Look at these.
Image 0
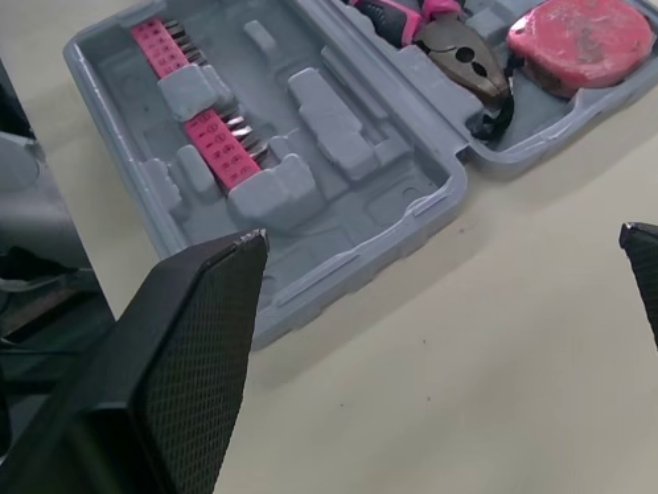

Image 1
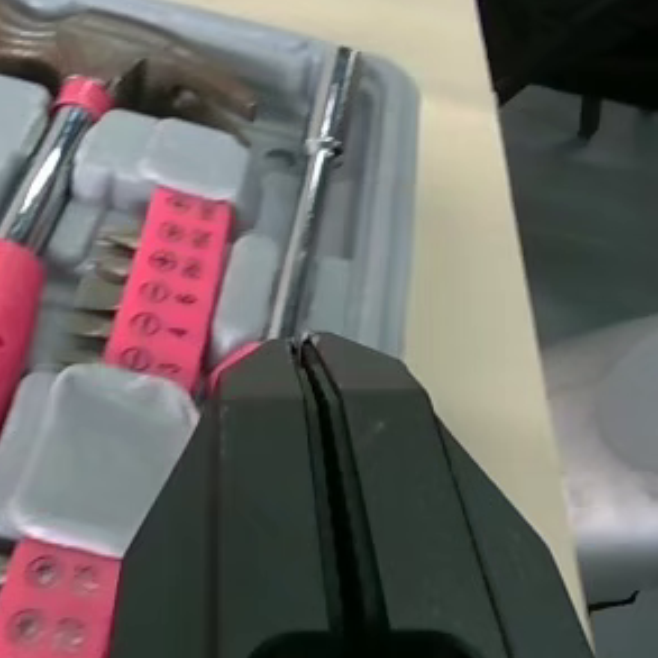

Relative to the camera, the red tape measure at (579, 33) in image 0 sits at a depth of 240 mm.
